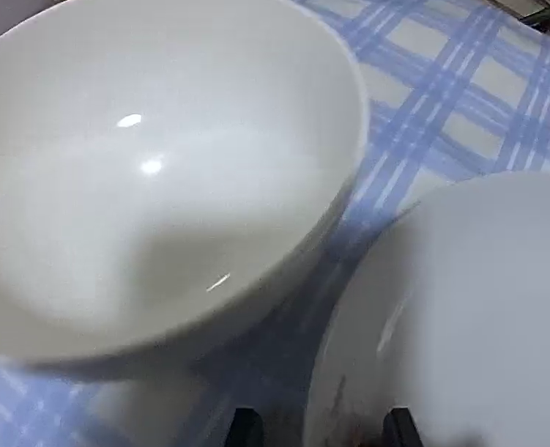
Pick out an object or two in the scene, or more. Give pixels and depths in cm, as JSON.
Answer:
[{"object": "cherry plate", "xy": [535, 387], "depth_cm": 12.9}, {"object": "large white bowl", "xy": [125, 167], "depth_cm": 16.1}, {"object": "blue-checked tablecloth", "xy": [477, 72], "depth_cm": 22.1}]

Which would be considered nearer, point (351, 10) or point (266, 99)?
point (266, 99)

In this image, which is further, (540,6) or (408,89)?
(540,6)

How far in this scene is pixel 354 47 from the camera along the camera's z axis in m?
0.222

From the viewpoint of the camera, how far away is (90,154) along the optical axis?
0.513 feet

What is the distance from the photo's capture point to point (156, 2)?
144 millimetres

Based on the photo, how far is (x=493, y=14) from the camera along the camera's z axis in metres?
0.271

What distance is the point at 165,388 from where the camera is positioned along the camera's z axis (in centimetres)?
12.6

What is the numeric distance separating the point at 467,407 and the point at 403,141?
0.365 feet

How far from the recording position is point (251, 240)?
14.7 cm

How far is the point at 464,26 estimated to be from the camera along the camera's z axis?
0.246 m

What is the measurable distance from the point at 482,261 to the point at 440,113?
0.081 m

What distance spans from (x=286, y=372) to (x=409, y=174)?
0.308ft

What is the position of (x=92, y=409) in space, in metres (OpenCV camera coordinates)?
(-0.057, 0.054, 0.122)

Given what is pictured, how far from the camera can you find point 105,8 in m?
0.142

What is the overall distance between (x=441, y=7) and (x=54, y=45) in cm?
23.2

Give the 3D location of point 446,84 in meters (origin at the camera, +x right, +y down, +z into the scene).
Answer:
(0.084, -0.074, 0.212)

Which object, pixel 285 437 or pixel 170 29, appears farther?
pixel 170 29
